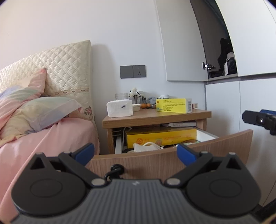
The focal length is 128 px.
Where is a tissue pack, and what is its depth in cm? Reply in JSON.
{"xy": [120, 108], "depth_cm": 43.8}
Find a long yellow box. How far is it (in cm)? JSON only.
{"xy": [160, 136], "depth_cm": 43.0}
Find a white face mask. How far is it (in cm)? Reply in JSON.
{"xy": [146, 147], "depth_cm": 38.3}
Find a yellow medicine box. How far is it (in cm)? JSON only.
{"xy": [174, 105], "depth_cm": 45.8}
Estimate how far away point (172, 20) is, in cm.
76.8
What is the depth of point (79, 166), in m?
0.07
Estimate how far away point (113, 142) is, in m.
0.42
